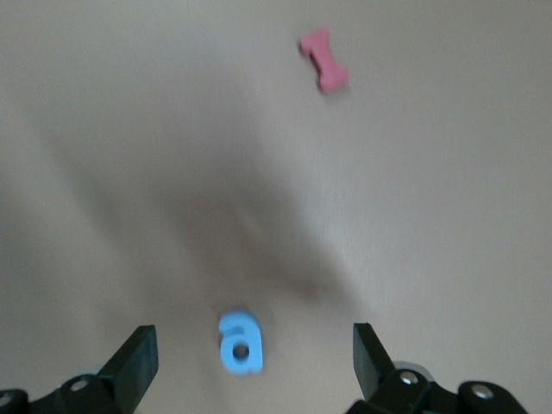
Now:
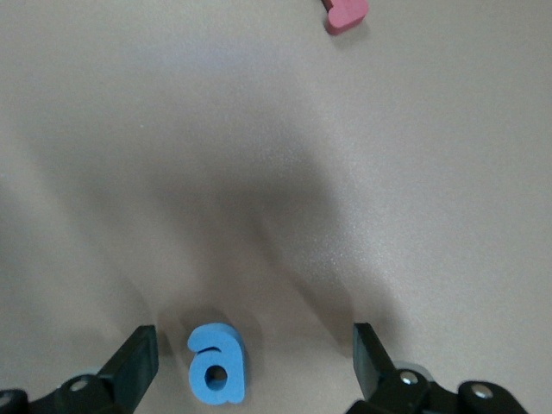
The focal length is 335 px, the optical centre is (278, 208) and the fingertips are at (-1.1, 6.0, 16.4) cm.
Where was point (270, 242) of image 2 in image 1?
[261, 246]
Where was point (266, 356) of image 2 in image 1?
[278, 335]
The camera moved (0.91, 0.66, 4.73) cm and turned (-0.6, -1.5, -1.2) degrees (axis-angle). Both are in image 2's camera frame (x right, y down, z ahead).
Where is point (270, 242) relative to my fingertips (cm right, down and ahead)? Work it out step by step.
Match in image 1: (261, 246)
Lens distortion: small
Without the rotation = (261, 246) rotated by (0.6, 1.5, 1.2) degrees = (269, 242)
Disparity in x = 269 − 270 = -1 px, too small to triangulate
Estimated depth ≈ 14.8 cm
Right of the camera = (x − centre x) × depth ÷ focal length = (270 − 278) × 14.8 ÷ 335 = -0.4 cm
Down from the camera = (y − centre y) × depth ÷ focal length = (242 − 208) × 14.8 ÷ 335 = 1.5 cm
From the fingertips = (right, down, depth) − fingertips = (-0.4, 1.5, 14.8) − (-1.1, 6.0, 16.4) = (0.7, -4.5, -1.6) cm
Would the fingertips close on that exact spot? no
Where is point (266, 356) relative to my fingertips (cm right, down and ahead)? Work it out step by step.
Match in image 1: (278, 335)
Lens distortion: small
Without the rotation = (278, 335) rotated by (0.6, 1.5, 1.2) degrees = (284, 331)
Disparity in y = 331 − 356 = -25 px
Pixels from centre = 331 − 208 = 123 px
Depth = (focal length × move down − pixels from centre × move ahead) ÷ disparity = (335 × 0.66 − 123 × 4.73) ÷ (-25) = (221.1 − 581.79) ÷ (-25) = -360.69 ÷ (-25) = 14.4 cm
Right of the camera = (x − centre x) × depth ÷ focal length = (266 − 278) × 14.4 ÷ 335 = -0.5 cm
Down from the camera = (y − centre y) × depth ÷ focal length = (356 − 208) × 14.4 ÷ 335 = 6.4 cm
From the fingertips = (right, down, depth) − fingertips = (-0.5, 6.4, 14.4) − (-1.1, 6.0, 16.4) = (0.6, 0.4, -2.0) cm
Would the fingertips close on that exact spot? yes
